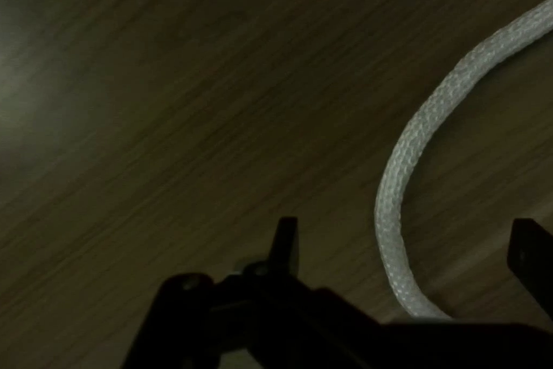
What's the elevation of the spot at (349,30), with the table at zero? 0.000m
